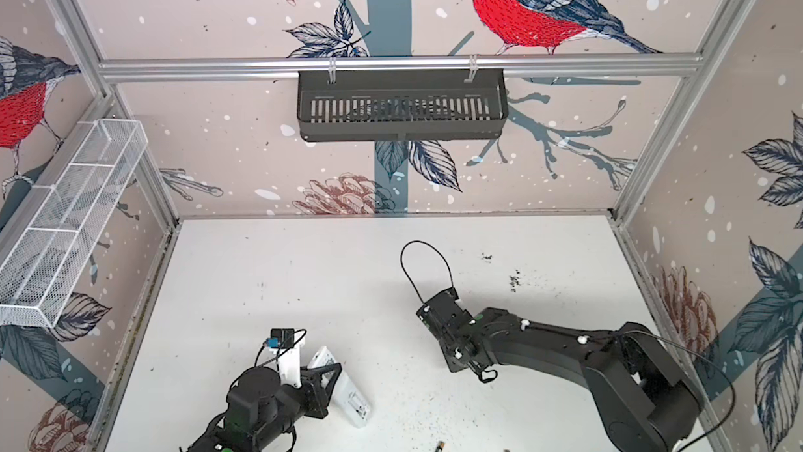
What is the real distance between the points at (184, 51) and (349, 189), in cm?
49.1
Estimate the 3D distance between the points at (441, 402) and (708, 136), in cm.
80.7
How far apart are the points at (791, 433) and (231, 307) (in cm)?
105.3
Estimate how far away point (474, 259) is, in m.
1.15
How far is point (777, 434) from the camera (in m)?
0.78
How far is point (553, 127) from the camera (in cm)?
110.7
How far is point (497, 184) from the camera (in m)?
1.23
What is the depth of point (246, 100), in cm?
105.3
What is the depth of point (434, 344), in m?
1.00
